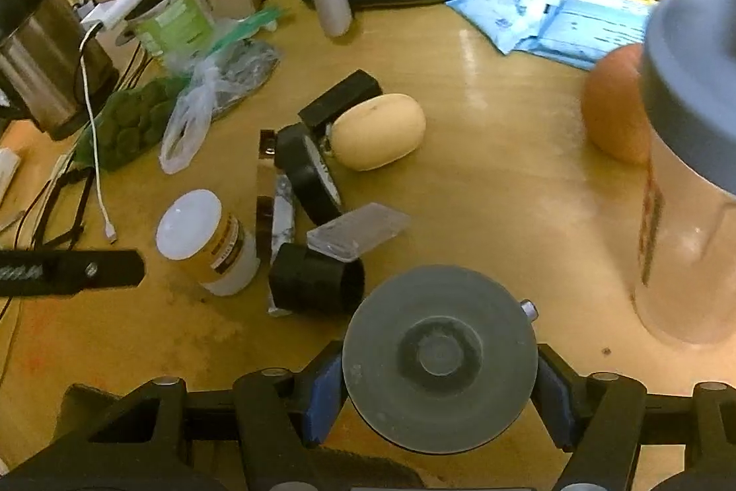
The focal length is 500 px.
Now find how far the grey disc at pixel (441, 351) is from the steel kettle at pixel (41, 53). (in inches)
=> 28.4 inches
Determine whether the grey disc is wider than 1.4 inches. Return a boolean.
=> true
What's the camera depth reading for the steel kettle at pixel (41, 53)? (in inches)
=> 19.1 inches
distance camera the grey disc
(in inches)
=> 4.6 inches
